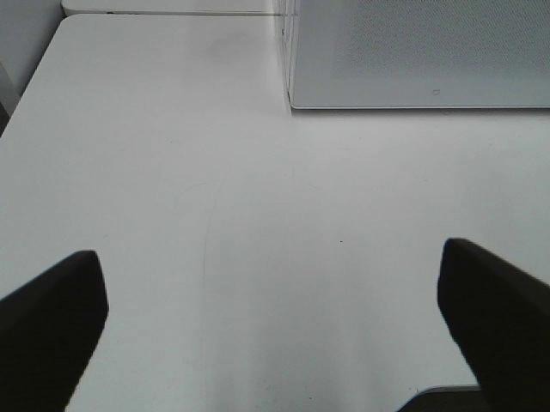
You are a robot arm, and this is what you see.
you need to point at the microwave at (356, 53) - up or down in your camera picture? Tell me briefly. Up in the wrist-cam view.
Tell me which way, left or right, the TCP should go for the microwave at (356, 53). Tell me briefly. From what I can see, right.
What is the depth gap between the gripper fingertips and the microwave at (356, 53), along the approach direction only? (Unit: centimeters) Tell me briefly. The microwave at (356, 53) is 39.5 centimeters ahead.
